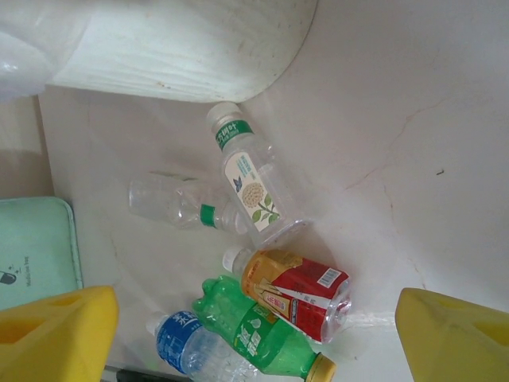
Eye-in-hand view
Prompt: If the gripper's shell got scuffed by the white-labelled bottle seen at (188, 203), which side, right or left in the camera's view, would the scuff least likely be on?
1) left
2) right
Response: 2) right

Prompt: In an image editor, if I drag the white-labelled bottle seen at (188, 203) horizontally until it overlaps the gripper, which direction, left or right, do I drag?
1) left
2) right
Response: 2) right

